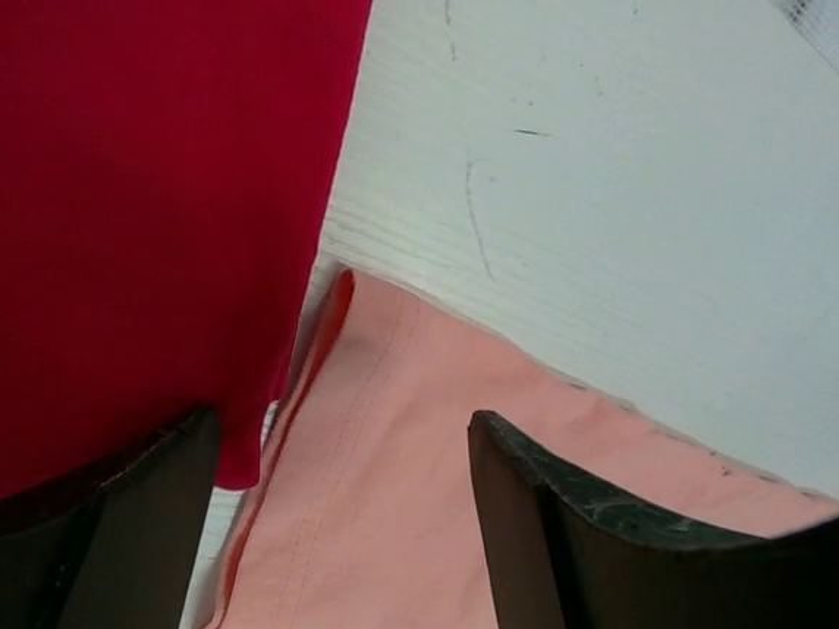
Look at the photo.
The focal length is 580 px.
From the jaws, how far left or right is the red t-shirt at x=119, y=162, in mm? Close to 48 mm to the left.
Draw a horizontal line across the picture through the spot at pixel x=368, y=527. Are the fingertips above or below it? In the picture, the fingertips are above the spot at pixel x=368, y=527.
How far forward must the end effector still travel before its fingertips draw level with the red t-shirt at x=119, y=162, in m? Close to 0.031 m.
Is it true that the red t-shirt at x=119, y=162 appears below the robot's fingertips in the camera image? No.
